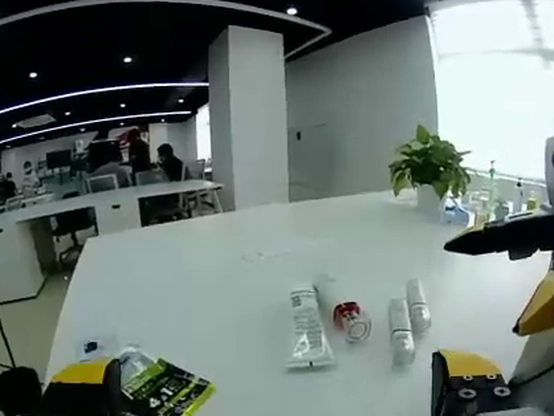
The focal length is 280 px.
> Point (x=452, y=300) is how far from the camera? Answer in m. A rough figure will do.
0.4 m.
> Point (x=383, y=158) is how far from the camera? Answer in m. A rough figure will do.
2.8 m.
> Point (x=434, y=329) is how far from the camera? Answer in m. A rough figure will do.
0.3 m.
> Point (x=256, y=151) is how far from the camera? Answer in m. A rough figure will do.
3.0 m.
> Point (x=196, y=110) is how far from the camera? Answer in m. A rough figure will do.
5.3 m.
